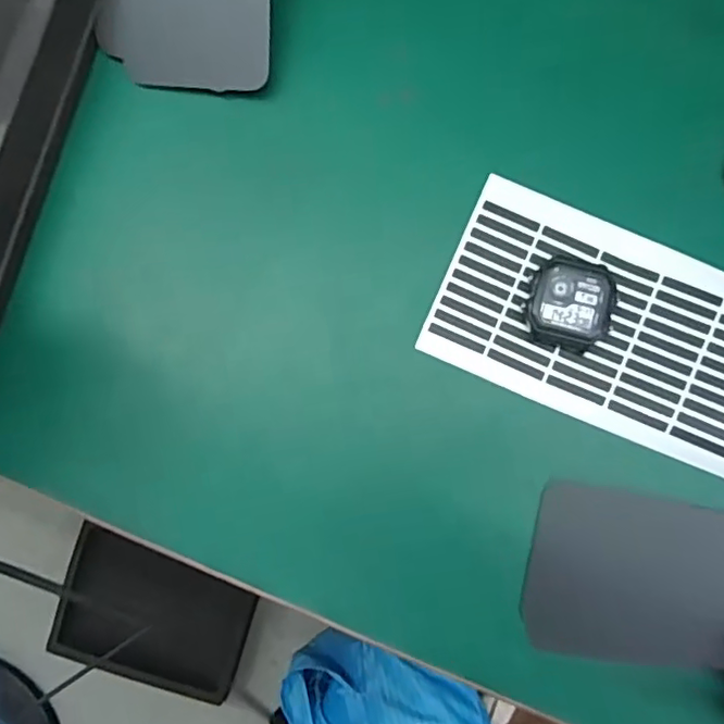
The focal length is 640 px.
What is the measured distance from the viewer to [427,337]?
314 millimetres

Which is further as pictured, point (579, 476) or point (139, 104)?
point (139, 104)

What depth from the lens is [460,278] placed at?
318mm

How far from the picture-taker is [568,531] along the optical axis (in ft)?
0.99

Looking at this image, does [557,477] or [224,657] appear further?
[224,657]

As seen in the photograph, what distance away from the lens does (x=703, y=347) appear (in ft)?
0.98

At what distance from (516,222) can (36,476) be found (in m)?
0.27

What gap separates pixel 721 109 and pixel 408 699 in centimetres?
42.5

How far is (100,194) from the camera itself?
33.7 cm

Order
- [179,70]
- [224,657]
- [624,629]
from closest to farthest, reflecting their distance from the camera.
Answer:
[624,629], [179,70], [224,657]

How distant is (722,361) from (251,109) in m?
0.26

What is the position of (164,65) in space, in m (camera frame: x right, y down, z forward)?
(-0.095, -0.144, 0.336)

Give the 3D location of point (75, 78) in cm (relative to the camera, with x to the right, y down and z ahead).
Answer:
(-13.9, -13.7, 33.9)

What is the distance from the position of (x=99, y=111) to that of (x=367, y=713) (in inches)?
16.96

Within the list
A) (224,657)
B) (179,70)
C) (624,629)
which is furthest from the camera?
(224,657)

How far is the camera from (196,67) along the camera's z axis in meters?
0.33

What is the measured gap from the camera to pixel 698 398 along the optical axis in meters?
0.29

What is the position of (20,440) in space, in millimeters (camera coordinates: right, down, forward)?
(-169, 41, 328)

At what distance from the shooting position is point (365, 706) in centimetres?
47.0

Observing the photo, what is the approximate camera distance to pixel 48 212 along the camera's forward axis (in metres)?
0.34

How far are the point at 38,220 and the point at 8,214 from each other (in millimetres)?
18

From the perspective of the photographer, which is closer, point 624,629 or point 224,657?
point 624,629

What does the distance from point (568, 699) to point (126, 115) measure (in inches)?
14.16
